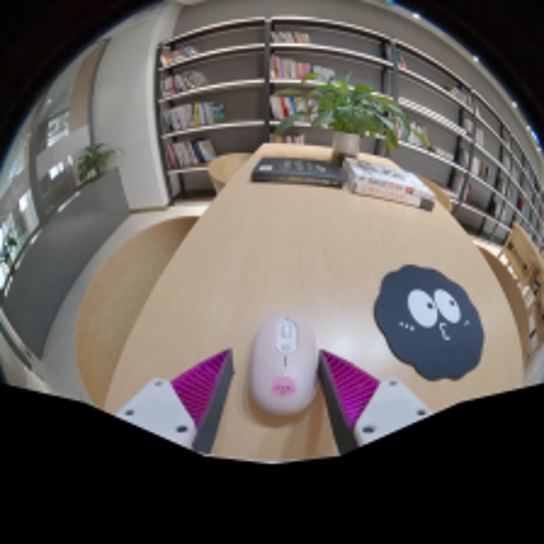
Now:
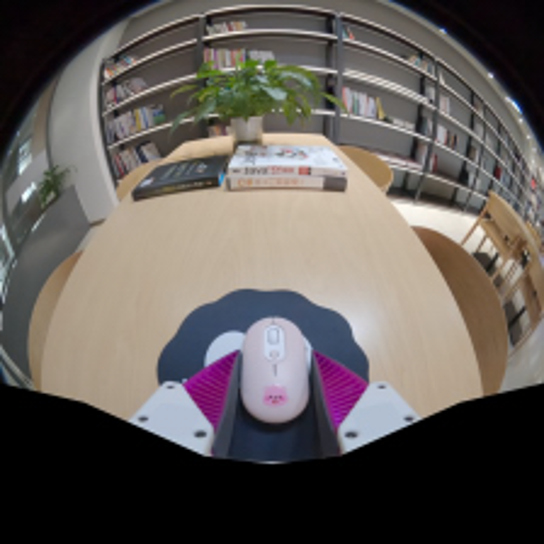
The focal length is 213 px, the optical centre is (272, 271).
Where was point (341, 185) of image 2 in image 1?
[429, 206]
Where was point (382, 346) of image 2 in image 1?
[479, 308]
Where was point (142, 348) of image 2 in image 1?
[349, 304]
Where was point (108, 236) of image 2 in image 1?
[238, 207]
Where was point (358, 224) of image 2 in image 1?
[448, 236]
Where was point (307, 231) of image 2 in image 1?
[424, 235]
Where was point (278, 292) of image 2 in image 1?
[428, 270]
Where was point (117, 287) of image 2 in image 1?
[289, 252]
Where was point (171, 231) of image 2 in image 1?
[323, 215]
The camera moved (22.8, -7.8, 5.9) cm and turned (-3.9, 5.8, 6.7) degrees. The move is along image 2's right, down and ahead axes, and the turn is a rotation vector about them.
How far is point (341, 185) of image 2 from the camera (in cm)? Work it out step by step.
Match in image 1: (429, 206)
Lens distortion: too large to triangulate
Depth ≈ 43.7 cm
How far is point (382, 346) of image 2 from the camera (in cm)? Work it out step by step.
Match in image 1: (479, 308)
Lens distortion: too large to triangulate
Depth ≈ 20.8 cm
